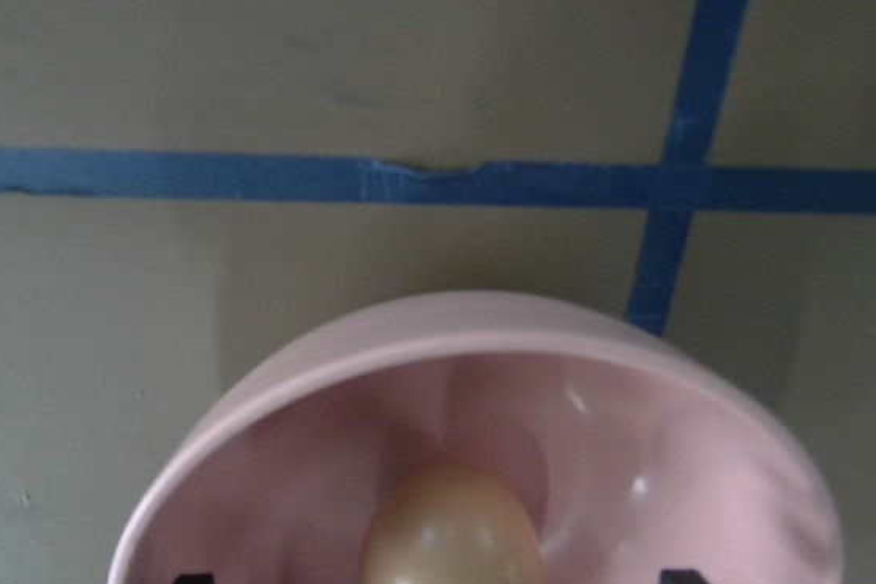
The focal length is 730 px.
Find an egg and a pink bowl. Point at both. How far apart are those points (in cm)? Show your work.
Egg: pixel (450, 557), depth: about 16.0 cm
Pink bowl: pixel (646, 467), depth: about 16.4 cm
Gap across the image: about 4.8 cm
Depth gap = 16.4 - 16.0 = 0.4 cm
Straight-line distance = sqrt(gap across the image^2 + depth gap^2) = sqrt(4.8^2 + 0.4^2) = 4.8 cm
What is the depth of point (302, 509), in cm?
17.9
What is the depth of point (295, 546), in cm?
18.1
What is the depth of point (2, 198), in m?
0.149
